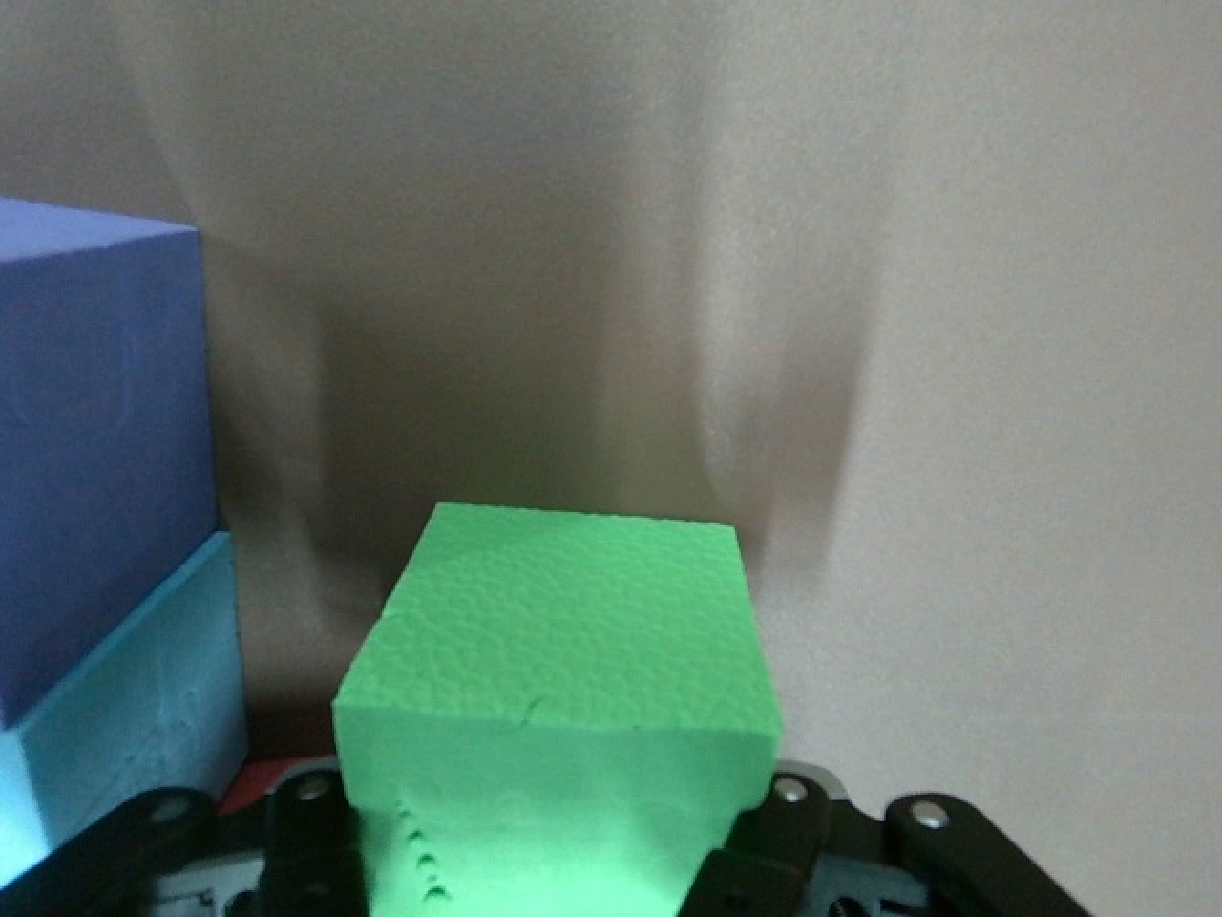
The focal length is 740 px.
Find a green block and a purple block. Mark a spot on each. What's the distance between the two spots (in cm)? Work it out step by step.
Green block: pixel (558, 717), depth ≈ 9.7 cm
Purple block: pixel (107, 488), depth ≈ 11.2 cm
Gap across the image ≈ 7.6 cm
Depth gap = 11.2 − 9.7 = 1.5 cm
Straight-line distance = √(gap across the image² + depth gap²) = √(7.6² + 1.5²) = 7.7 cm
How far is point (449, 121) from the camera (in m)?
0.123
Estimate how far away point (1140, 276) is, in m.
0.134
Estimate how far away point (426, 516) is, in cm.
15.1
